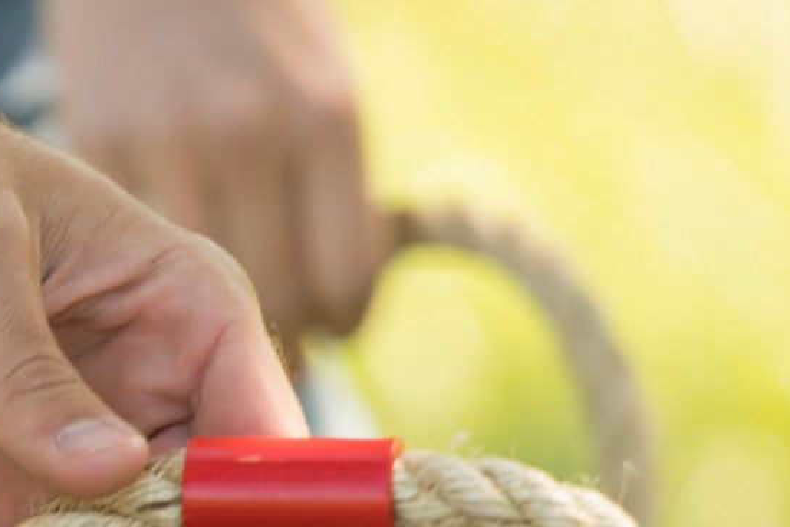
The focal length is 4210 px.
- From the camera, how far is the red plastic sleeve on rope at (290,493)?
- 32.2 in
